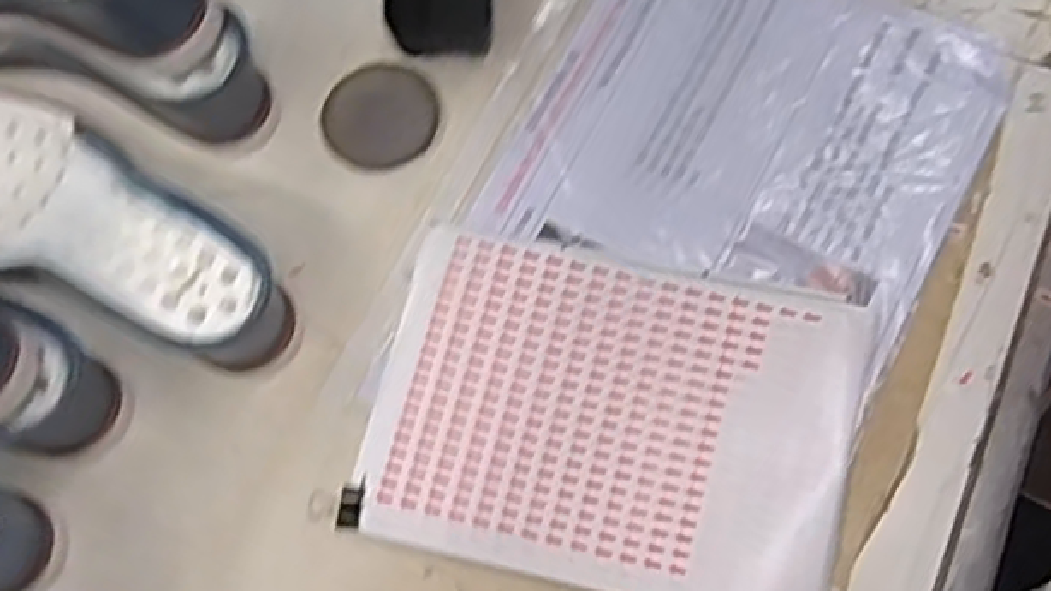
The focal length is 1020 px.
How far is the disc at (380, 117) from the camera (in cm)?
50.2
